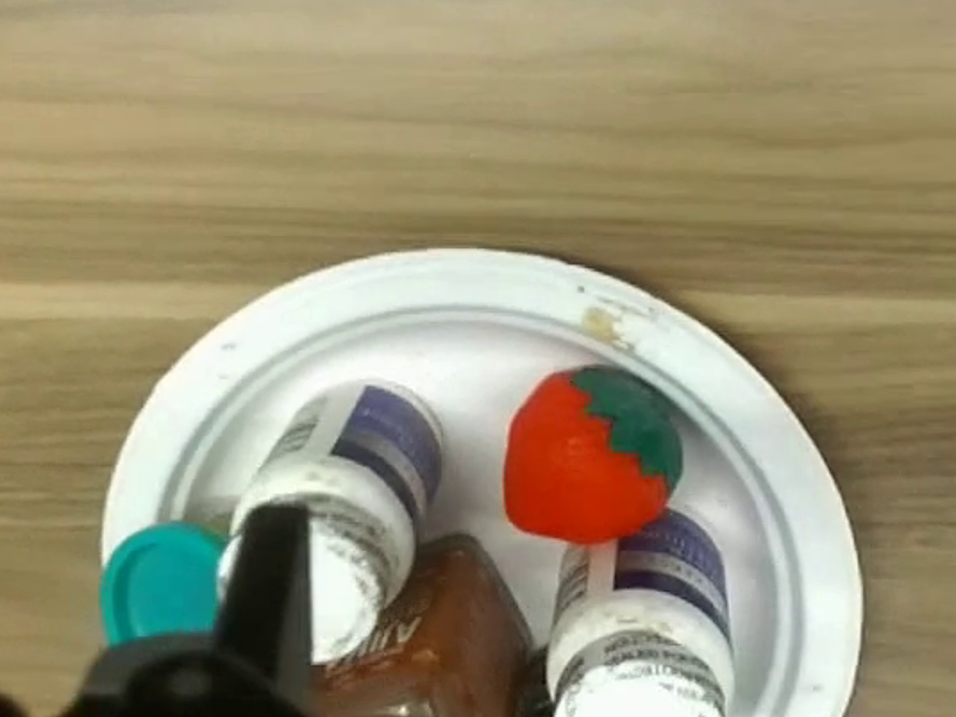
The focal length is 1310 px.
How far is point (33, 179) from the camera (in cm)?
38.8
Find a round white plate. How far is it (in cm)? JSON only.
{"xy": [456, 322], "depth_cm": 37.6}
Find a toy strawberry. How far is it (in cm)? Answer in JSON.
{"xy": [592, 474], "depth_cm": 33.9}
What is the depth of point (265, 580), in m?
0.137
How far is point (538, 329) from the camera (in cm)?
37.3
